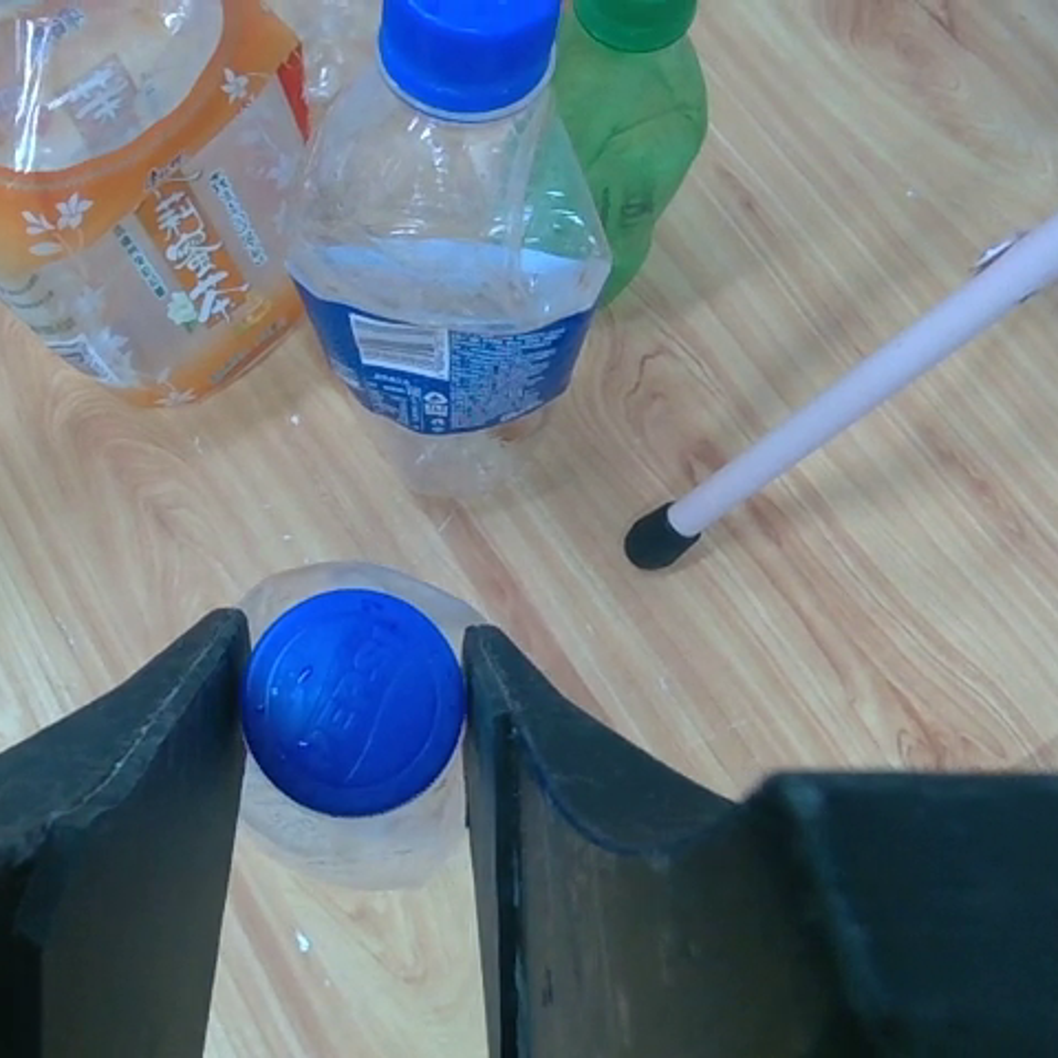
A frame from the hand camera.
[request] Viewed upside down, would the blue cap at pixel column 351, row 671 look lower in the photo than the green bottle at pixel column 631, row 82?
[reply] No.
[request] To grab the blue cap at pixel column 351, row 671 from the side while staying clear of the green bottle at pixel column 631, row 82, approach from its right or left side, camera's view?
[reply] Left.
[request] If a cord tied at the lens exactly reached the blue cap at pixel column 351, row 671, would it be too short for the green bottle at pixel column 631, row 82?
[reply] Yes.
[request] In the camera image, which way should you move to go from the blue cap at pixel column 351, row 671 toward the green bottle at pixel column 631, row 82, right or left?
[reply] Right.
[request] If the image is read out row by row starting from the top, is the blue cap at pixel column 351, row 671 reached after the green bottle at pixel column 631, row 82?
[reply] Yes.
